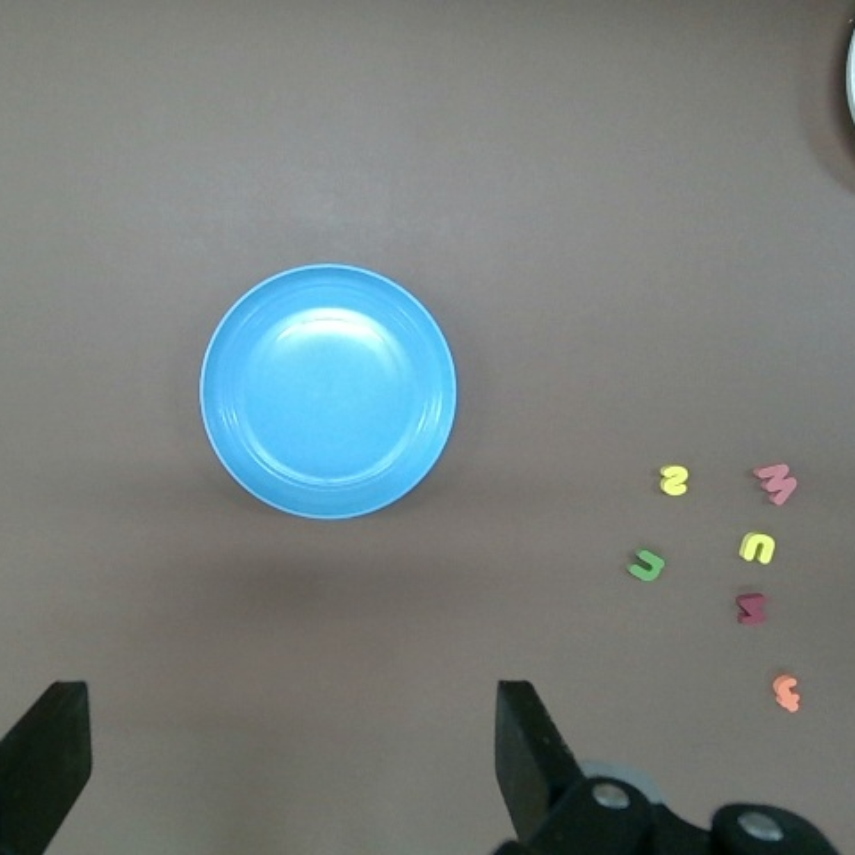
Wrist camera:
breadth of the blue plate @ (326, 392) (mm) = 196
